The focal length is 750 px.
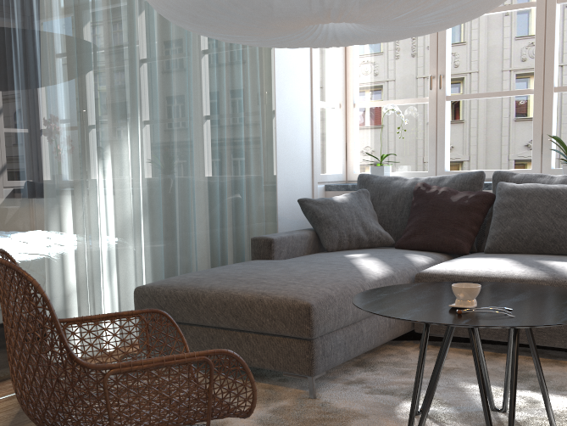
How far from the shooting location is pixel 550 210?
13.4 feet

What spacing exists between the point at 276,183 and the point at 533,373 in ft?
6.92

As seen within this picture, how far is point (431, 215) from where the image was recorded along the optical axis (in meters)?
4.41

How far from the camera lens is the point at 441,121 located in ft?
17.2

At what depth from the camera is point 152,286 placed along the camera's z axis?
342cm

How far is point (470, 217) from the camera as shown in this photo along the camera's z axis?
4.31m

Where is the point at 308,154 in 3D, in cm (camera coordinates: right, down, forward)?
(17, -40, 518)

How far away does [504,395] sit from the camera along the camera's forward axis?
9.05 ft

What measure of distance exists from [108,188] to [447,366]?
179 cm

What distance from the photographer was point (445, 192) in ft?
14.7

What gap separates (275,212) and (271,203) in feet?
0.26

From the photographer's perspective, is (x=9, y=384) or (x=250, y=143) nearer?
(x=9, y=384)

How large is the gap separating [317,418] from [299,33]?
1522 mm

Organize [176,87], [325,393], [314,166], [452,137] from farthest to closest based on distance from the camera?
[452,137] > [314,166] > [176,87] > [325,393]

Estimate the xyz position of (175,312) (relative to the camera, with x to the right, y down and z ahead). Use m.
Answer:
(-0.48, 0.44, 3.31)

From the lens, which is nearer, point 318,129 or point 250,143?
point 250,143

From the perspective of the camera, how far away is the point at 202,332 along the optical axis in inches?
128

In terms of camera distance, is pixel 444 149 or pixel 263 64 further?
pixel 444 149

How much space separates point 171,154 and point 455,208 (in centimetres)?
165

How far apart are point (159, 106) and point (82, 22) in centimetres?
61

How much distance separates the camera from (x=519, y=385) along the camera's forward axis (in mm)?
3132

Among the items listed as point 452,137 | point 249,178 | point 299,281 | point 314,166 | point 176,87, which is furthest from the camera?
point 452,137

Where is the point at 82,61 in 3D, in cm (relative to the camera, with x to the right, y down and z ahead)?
(-92, -69, 344)
